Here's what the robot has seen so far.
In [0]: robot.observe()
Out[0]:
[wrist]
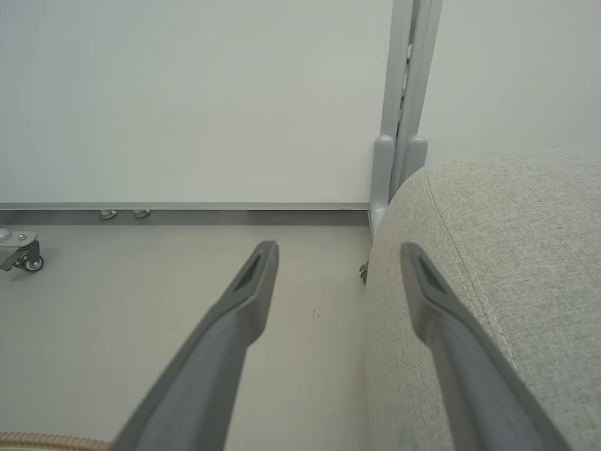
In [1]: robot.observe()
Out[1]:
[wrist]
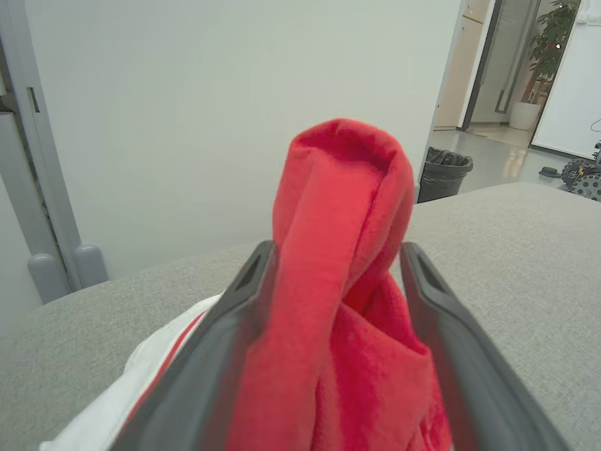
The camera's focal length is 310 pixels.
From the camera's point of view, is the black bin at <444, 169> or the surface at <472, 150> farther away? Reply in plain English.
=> Probably the surface at <472, 150>.
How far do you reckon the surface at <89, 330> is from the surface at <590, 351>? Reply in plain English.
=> Approximately 42.5 centimetres.
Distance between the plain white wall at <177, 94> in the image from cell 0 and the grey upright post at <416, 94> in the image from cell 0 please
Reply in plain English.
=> Straight line: 43.5 centimetres.
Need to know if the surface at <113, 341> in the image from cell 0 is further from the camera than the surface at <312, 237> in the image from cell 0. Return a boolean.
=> false
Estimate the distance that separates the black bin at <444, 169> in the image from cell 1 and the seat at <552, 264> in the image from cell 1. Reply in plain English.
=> approx 74.4 centimetres
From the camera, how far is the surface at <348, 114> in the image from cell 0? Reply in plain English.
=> Maybe 57.0 centimetres.
